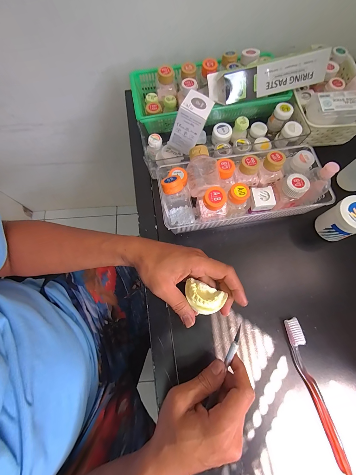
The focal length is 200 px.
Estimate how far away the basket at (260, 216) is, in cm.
32.5
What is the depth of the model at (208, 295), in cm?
27.5
